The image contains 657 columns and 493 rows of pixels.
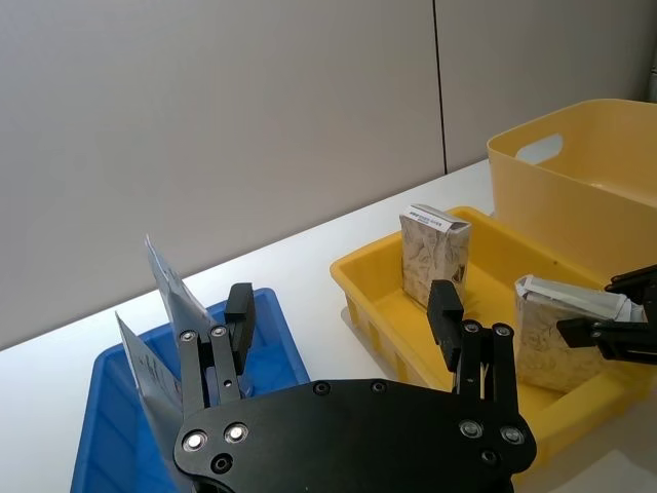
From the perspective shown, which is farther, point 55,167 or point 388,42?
point 388,42

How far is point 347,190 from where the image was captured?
2.082 ft

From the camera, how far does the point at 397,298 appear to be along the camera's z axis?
1.496 ft

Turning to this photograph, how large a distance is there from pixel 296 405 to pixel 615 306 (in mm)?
226

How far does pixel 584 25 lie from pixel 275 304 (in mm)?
694

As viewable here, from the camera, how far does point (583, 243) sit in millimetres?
386

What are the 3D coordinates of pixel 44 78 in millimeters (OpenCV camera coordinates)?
(-282, -168, 398)

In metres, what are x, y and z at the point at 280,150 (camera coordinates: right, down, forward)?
(-0.063, -0.132, 0.549)

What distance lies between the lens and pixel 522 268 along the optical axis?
398mm

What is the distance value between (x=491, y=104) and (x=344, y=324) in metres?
0.469

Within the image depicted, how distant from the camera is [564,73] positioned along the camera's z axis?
0.701 metres

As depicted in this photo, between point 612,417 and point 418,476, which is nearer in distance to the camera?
point 418,476

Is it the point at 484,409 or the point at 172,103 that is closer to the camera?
the point at 484,409

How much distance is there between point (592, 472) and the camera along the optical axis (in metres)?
0.285

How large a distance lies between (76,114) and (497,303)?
0.486 m

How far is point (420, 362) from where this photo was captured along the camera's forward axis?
0.968 feet

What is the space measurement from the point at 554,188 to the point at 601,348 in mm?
200

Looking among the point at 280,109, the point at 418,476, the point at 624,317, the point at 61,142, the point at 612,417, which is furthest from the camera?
the point at 280,109

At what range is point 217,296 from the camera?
0.533 m

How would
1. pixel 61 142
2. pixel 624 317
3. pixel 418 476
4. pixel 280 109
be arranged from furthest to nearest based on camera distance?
1. pixel 280 109
2. pixel 61 142
3. pixel 624 317
4. pixel 418 476

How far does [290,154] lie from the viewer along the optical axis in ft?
1.832

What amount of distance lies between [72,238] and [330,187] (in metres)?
0.348

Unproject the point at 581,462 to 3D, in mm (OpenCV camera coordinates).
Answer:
(185, 157, 291)
